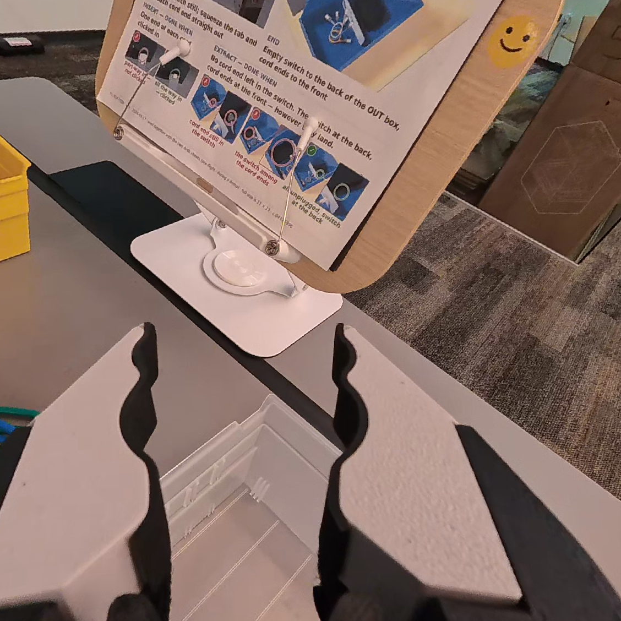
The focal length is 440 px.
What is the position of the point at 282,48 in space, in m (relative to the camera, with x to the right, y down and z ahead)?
(-0.025, -0.183, 0.344)

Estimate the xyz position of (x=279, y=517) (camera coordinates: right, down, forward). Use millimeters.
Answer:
(-26, 164, 329)

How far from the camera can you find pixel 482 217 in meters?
2.659

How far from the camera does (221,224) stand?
1.815ft

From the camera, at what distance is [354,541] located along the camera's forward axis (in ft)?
0.221

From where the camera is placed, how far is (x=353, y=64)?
1.059ft

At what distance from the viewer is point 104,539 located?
61mm

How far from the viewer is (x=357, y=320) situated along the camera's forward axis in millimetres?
537

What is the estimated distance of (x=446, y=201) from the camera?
2676 millimetres

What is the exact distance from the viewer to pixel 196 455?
24.1cm

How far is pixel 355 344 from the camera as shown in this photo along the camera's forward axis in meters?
0.122
